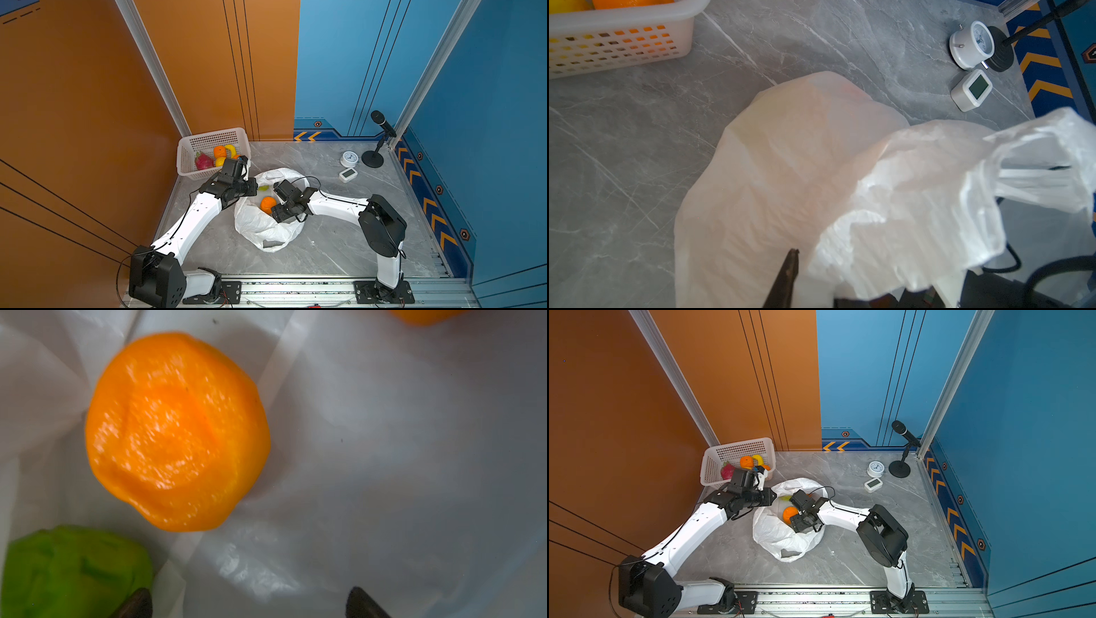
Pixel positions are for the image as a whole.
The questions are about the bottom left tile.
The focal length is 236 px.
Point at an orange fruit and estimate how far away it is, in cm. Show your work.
Location: (176, 432)
Edges: (102, 374), (251, 487)
Size in pixels = √((251 − 102)² + (487 − 374)²) = 187 px
Physical size ≈ 7.1 cm
Depth = focal length × physical size / size in pixels = 236 × 7.1 / 187 = 9.0 cm
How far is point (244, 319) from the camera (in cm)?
12.5
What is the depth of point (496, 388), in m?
0.111
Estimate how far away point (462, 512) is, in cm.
11.4
